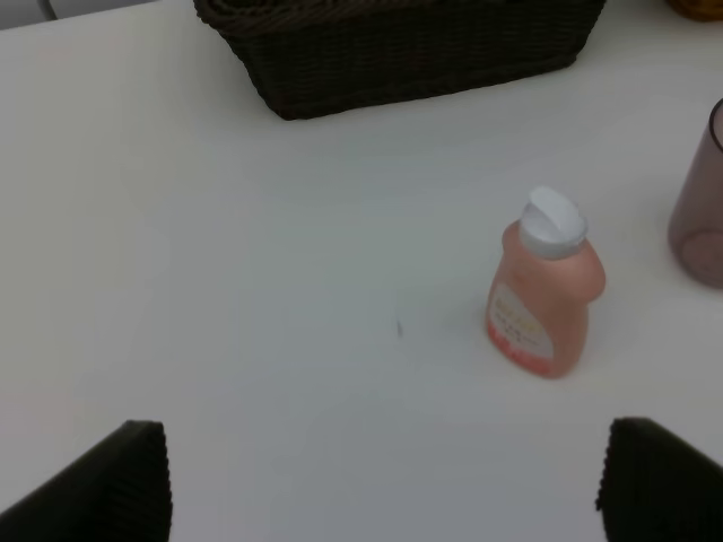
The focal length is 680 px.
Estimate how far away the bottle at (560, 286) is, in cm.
32.3
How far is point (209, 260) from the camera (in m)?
0.425
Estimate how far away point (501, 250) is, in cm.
42.2
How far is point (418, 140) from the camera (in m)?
0.480
